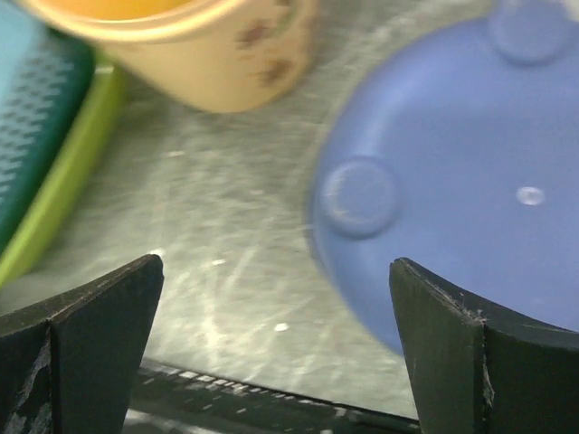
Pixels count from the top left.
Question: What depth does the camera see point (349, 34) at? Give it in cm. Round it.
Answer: 46 centimeters

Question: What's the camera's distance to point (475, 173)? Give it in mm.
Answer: 186 millimeters

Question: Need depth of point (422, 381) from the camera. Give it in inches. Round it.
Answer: 4 inches

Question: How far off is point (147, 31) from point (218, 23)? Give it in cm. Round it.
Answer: 4 centimeters

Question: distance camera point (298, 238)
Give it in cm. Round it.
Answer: 46 centimeters

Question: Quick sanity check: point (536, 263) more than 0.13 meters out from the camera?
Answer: yes

